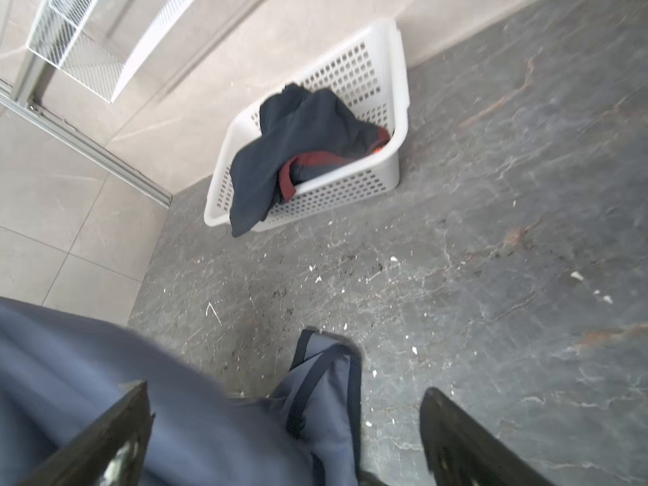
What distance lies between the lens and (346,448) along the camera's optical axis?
291mm

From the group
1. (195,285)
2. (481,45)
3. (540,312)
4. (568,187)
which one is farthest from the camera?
(195,285)

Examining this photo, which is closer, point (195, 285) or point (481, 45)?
point (481, 45)

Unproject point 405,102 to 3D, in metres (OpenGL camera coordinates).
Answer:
(0.088, 0.147, -0.319)

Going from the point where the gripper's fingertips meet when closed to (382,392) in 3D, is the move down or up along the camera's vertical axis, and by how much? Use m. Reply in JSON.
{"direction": "down", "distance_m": 0.102}

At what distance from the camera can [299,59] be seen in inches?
20.36

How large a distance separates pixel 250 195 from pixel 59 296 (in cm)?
65.4

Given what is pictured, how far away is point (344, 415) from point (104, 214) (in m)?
0.83

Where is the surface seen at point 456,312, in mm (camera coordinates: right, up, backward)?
(135, -68, -306)

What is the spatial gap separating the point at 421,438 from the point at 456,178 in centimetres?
32.9

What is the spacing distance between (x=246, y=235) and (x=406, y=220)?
0.32 meters

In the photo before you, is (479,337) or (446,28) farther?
(446,28)

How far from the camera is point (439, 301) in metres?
0.32

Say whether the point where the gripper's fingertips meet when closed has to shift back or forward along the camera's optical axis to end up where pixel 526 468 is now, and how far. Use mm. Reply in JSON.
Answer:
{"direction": "back", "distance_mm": 24}

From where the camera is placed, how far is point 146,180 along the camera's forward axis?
827 millimetres

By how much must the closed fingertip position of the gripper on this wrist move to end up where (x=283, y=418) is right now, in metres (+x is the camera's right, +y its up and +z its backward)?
(-0.037, -0.151, -0.236)

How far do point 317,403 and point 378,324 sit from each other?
4.50 inches

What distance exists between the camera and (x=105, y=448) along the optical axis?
0.06 m

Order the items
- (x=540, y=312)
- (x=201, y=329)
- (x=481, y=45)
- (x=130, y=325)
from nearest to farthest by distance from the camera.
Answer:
(x=540, y=312), (x=481, y=45), (x=201, y=329), (x=130, y=325)

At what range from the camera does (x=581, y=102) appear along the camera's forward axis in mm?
335

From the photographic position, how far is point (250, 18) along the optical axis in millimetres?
461

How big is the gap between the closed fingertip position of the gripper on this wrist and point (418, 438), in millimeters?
243

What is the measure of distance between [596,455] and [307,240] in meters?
0.35

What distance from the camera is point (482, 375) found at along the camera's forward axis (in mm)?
273

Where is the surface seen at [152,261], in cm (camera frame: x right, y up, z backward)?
(-50.0, -4.9, -73.1)

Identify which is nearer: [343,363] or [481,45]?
[343,363]

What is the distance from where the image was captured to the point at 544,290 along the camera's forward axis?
0.917ft
